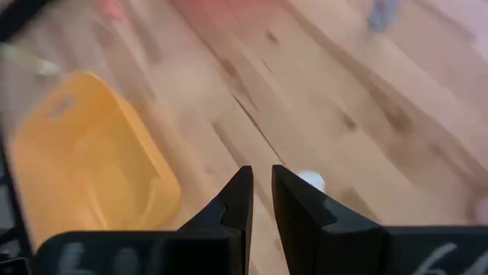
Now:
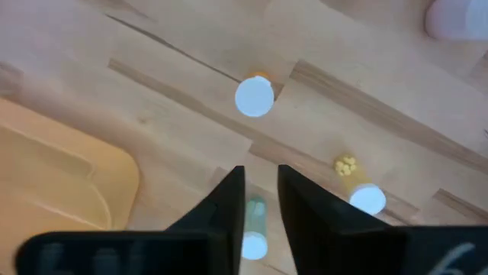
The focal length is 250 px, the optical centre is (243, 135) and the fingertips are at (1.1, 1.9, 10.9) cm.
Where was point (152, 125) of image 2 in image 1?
[212, 177]
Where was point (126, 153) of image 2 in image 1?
[178, 184]
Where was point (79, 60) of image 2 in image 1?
[196, 111]
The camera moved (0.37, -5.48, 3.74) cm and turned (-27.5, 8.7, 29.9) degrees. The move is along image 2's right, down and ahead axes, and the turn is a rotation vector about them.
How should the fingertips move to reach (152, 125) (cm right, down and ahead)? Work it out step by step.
Match in image 1: (212, 177)
Lens distortion: small
With the camera's turn undone = (212, 177) rotated by (27.5, -8.7, -29.9) degrees = (167, 80)
Parallax in y = 80 − 125 = -45 px
Pixels from centre = 80 − 135 = -55 px
Depth = (focal length × move down − pixels from centre × move ahead) / parallax = (250 × (-5.48) − (-55) × 3.74) / (-45) = (-1370 − (-205.7)) / (-45) = -1164.3 / (-45) = 25.9 cm
Right of the camera = (x − centre x) × depth / focal length = (152 − 243) × 25.9 / 250 = -9.4 cm
Down from the camera = (y − centre y) × depth / focal length = (125 − 135) × 25.9 / 250 = -1.0 cm
From the fingertips = (right, down, depth) − fingertips = (-9.4, -1.0, 25.9) − (1.1, 1.9, 10.9) = (-10.5, -2.9, 15.0) cm
Would closing now pinch that exact spot? no
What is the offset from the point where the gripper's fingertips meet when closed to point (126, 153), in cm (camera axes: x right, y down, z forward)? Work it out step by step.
Match in image 1: (178, 184)
Lens distortion: small
With the camera's turn undone = (178, 184) rotated by (27.5, -8.7, -29.9) degrees = (141, 104)
Parallax in y = 104 − 153 = -49 px
Pixels from centre = 104 − 135 = -31 px
Depth = (focal length × move down − pixels from centre × move ahead) / parallax = (250 × (-5.48) − (-31) × 3.74) / (-49) = (-1370 − (-115.94)) / (-49) = -1254.06 / (-49) = 25.6 cm
Right of the camera = (x − centre x) × depth / focal length = (126 − 243) × 25.6 / 250 = -12.0 cm
Down from the camera = (y − centre y) × depth / focal length = (153 − 135) × 25.6 / 250 = 1.8 cm
From the fingertips = (right, down, depth) − fingertips = (-12.0, 1.8, 25.6) − (1.1, 1.9, 10.9) = (-13.1, -0.1, 14.7) cm
Would closing now pinch that exact spot? no
